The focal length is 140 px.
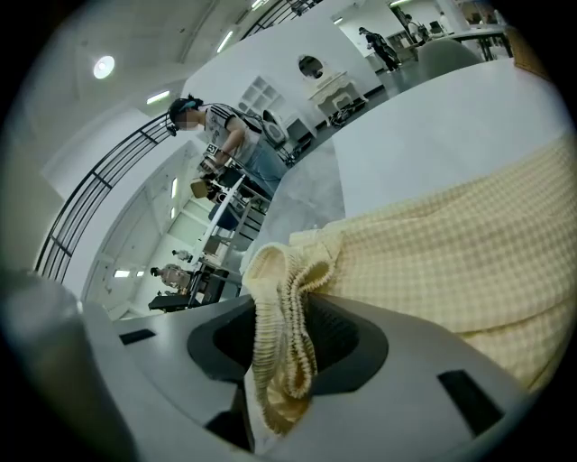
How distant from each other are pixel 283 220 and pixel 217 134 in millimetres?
928

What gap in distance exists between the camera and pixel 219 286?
118.3 centimetres

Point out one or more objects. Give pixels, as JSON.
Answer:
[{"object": "gathered waistband", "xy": [281, 316]}]

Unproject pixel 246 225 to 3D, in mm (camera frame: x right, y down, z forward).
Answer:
(-575, -34, 1806)

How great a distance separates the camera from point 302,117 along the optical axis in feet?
8.458

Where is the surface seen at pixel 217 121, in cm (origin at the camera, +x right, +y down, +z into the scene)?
(-47.1, -70.6, 70.6)

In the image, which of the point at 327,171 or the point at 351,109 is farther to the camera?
the point at 351,109

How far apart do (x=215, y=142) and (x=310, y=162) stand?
872 mm

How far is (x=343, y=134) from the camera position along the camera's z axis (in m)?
0.278

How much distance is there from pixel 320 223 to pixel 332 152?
190 mm

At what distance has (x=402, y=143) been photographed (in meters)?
0.145

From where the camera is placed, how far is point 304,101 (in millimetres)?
2408

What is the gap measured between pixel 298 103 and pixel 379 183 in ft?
11.813

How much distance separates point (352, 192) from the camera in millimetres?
178

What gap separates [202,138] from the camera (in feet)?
10.018

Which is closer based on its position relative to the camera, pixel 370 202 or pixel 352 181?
pixel 370 202

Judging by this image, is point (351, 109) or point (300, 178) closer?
point (300, 178)

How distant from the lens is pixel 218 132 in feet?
2.476
